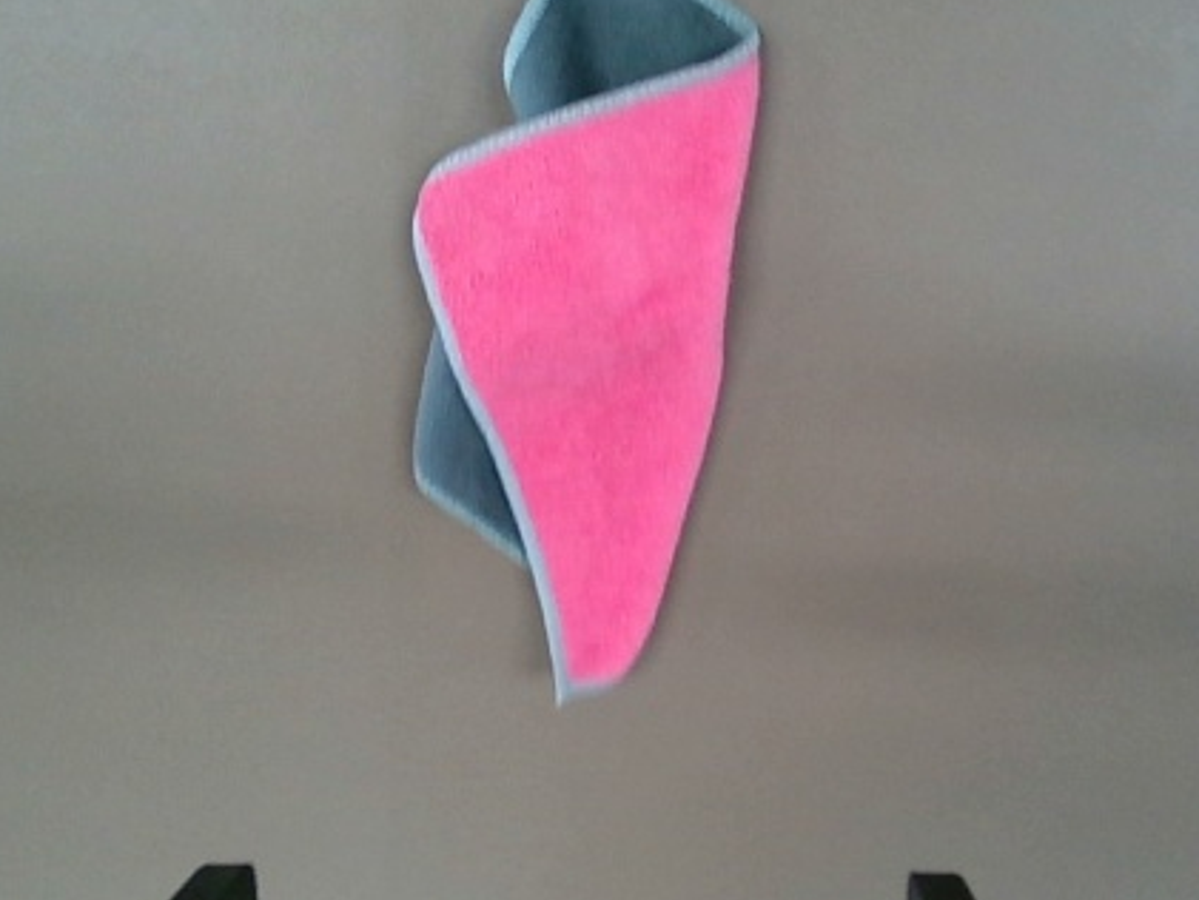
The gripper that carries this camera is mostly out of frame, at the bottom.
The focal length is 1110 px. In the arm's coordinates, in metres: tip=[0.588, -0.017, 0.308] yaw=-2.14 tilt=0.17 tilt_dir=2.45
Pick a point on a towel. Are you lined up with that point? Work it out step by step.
Towel: pixel (573, 234)
Going straight down, the gripper lands at: (646, 428)
Gap right in the image ≈ -0.027 m
Gap up in the image ≈ 0.079 m
Image right, in the arm's axes = (cos(yaw), sin(yaw)) = (cos(-2.14), sin(-2.14)) = (-0.539, -0.842)
Image up, in the arm's axes = (-sin(yaw), cos(yaw)) = (0.842, -0.539)
Move = gap right × image right + gap up × image up = -0.027 × (-0.539, -0.842) + 0.079 × (0.842, -0.539) = (0.081, -0.020) m
New position = tip + move = (0.588, -0.017) + (0.081, -0.020) = (0.669, -0.037) m
Length of the move = √(0.081² + (-0.020)²) = 0.083 m
Lined up (within 0.02 m)? 0.083 ≥ 0.02, so no
